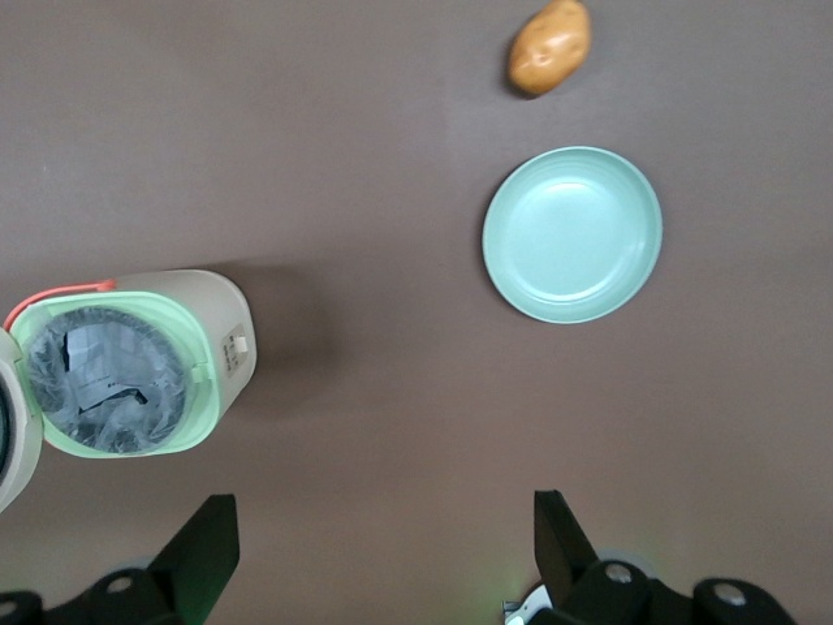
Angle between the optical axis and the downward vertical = 15 degrees
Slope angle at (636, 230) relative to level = 17 degrees
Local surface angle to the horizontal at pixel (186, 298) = 86 degrees
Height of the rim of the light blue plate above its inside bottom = 0.6 in
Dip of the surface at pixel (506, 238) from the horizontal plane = 17 degrees
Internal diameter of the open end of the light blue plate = 7.4 in
